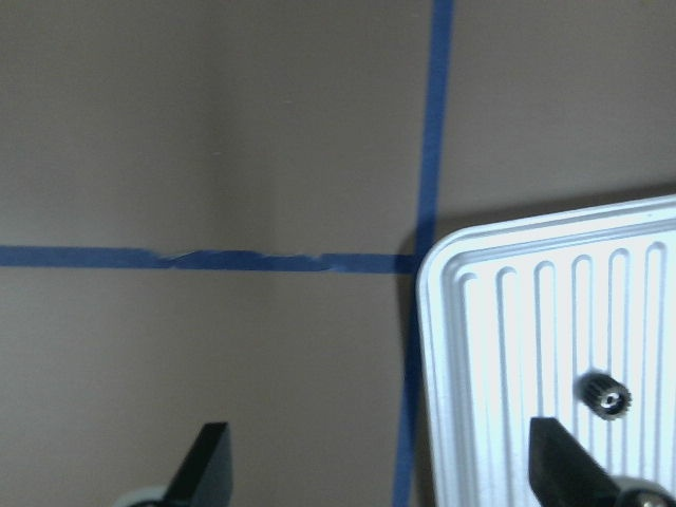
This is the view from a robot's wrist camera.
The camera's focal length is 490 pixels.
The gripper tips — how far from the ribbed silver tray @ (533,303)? Around 140 millimeters to the ribbed silver tray.
